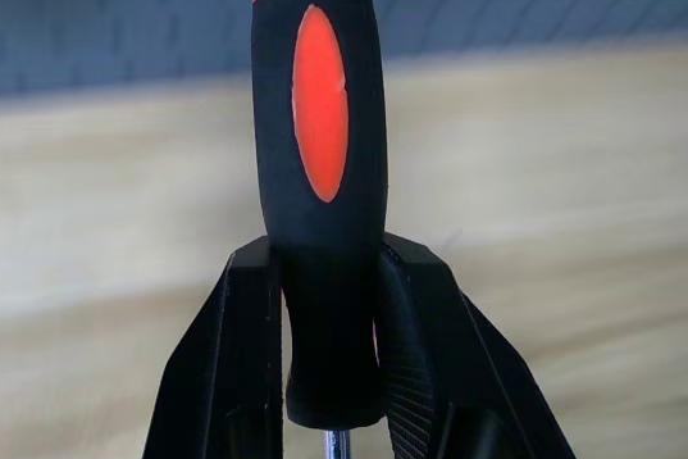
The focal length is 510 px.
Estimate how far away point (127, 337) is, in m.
0.191
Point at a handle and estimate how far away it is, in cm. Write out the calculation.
Position in the image: (319, 153)
Edge pixels: (261, 189), (386, 182)
Span in pixels = sqrt((386 - 261)^2 + (189 - 182)^2) = 125 px
Real span ≈ 2.2 cm
Distance = focal length * real span / span in pixels = 510 * 2.2 / 125 = 9.0 cm
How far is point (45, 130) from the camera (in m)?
0.226
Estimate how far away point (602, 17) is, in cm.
26.9
